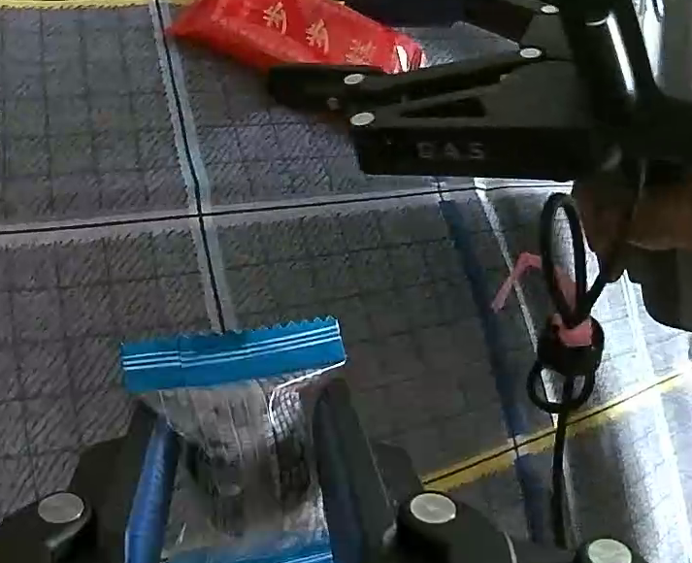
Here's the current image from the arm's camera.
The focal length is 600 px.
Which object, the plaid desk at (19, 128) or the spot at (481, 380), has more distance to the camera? the spot at (481, 380)
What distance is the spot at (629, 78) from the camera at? I'd say 145 millimeters.
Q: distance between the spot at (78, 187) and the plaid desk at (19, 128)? They're about 33 millimeters apart.
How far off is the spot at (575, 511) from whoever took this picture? 228 millimeters, roughly.
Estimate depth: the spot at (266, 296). The spot at (266, 296) sits about 203 millimeters away.
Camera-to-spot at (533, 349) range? I'd say 246 millimeters.
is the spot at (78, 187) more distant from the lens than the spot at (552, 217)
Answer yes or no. no
